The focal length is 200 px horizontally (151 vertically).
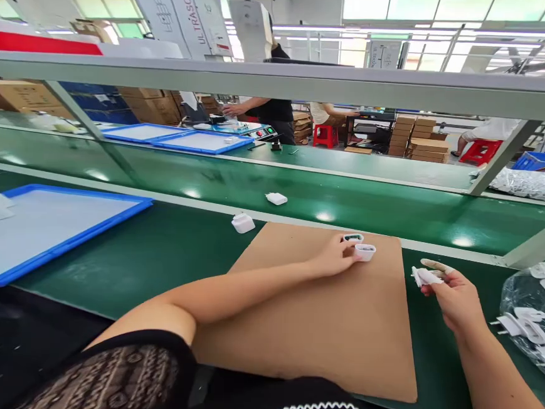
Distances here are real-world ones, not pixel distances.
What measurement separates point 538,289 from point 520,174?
2.288 ft

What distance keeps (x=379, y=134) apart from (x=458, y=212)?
8.899 ft

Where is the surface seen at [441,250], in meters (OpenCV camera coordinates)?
(0.415, 0.157, 0.387)

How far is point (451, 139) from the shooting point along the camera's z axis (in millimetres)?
2477

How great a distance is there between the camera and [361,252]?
0.390 meters

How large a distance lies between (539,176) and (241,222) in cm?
120.4

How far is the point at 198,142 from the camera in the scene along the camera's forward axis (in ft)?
4.461

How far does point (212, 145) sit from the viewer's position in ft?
4.267

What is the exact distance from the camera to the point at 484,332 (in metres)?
0.181

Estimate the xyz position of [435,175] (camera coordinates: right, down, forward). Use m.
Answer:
(0.777, -0.199, 0.778)

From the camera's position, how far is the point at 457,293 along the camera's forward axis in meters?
0.220

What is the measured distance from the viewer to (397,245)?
1.407 feet

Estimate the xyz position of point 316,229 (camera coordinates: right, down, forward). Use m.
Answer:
(0.124, 0.097, 0.552)

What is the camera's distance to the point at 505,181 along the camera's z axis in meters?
0.551

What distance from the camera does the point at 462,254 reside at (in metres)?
0.363

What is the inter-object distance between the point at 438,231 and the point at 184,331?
0.958 m
